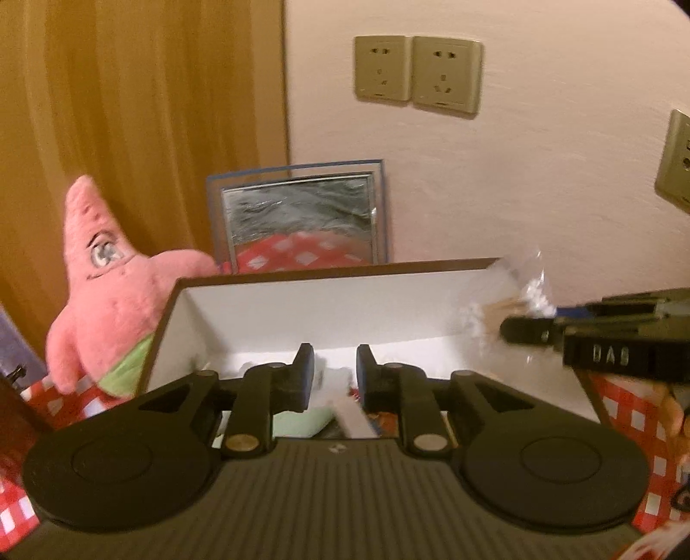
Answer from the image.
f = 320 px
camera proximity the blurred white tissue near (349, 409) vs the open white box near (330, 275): the blurred white tissue
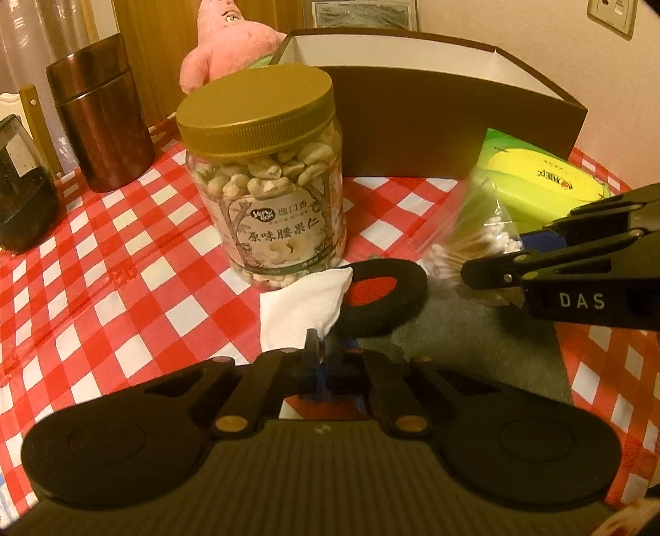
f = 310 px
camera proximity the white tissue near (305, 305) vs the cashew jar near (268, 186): the cashew jar
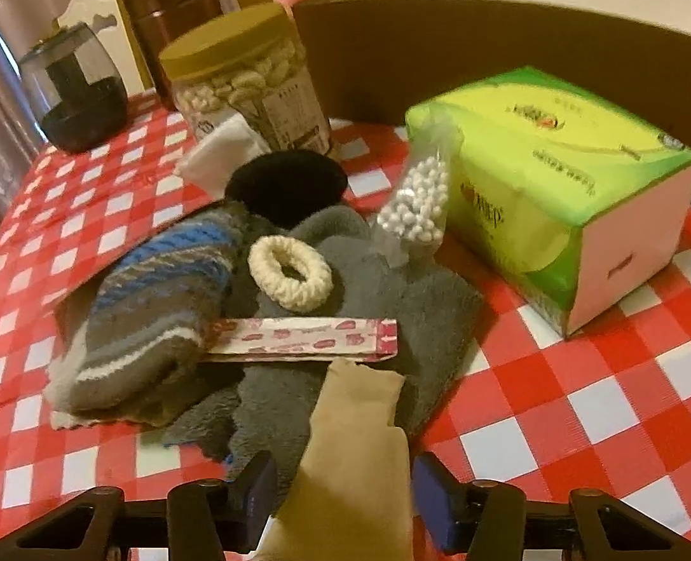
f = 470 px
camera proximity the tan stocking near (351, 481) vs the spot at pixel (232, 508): the spot at pixel (232, 508)
